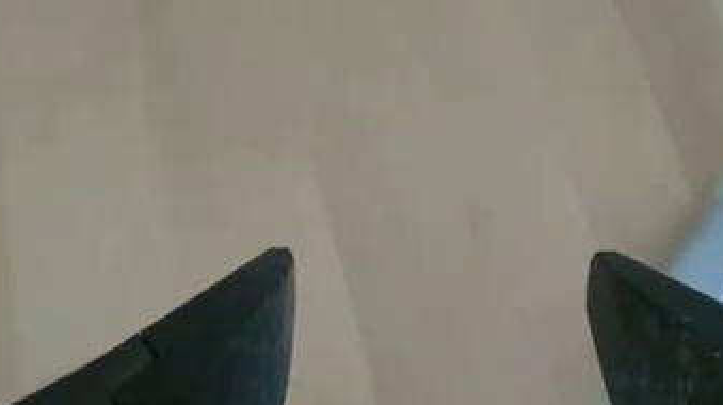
Taking depth into account, pixel x=137, y=389 and pixel x=523, y=26 are 23.4 cm apart.
Of pixel x=306, y=22 and pixel x=244, y=271, the camera is closer to pixel x=244, y=271.
Pixel x=463, y=380 appears at a camera distance of 21.5 cm.
Along the camera's viewing axis, pixel x=536, y=391 is 21.9 cm out.
Of pixel x=523, y=26 and pixel x=137, y=389, the one with the larger depth is pixel x=523, y=26.
